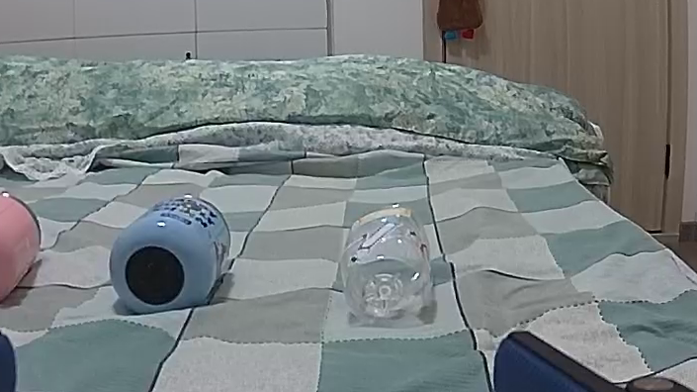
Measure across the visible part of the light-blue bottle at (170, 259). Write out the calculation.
Physical span ≈ 8.3 cm
Endpoints: (161, 203), (178, 308)
Span in pixels = √((178 − 161)² + (308 − 203)²) = 106 px
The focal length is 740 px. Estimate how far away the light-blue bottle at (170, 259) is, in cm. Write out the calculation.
Distance from the camera = focal length × physical span ÷ span in pixels = 740 × 8.3 ÷ 106 = 57.9 cm
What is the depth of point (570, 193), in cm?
80.8
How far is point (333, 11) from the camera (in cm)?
231.3
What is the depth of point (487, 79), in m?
1.274
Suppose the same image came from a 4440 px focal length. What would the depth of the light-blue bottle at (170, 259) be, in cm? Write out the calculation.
Distance from the camera = focal length × physical span ÷ span in pixels = 4440 × 8.3 ÷ 106 = 347.7 cm
